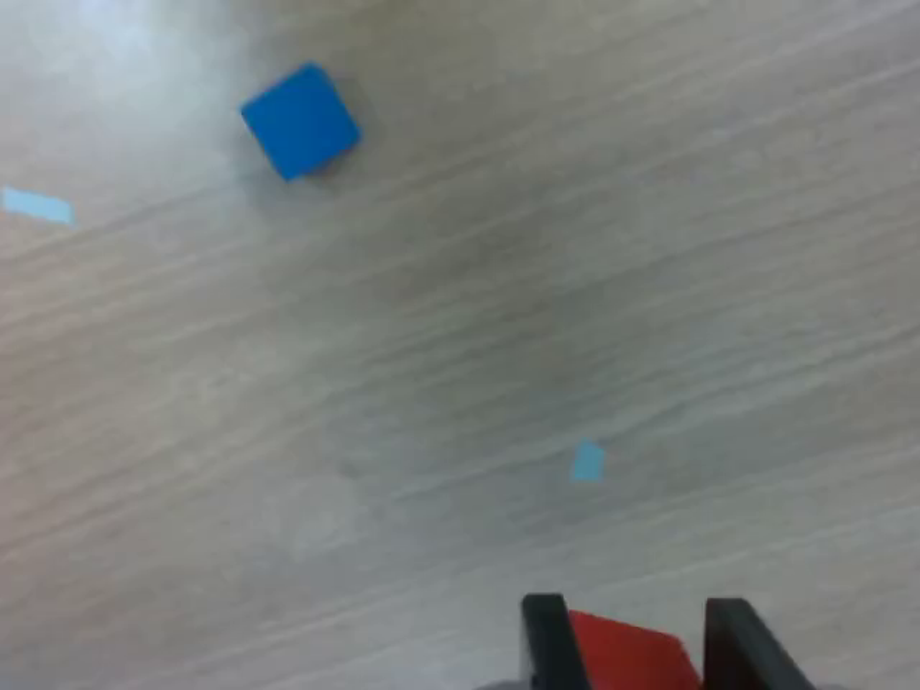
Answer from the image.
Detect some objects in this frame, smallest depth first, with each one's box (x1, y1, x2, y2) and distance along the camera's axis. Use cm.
- blue cube: [242, 65, 361, 181]; 26.4 cm
- light blue tape piece: [3, 187, 73, 224]; 29.7 cm
- light blue tape piece: [569, 440, 605, 482]; 32.3 cm

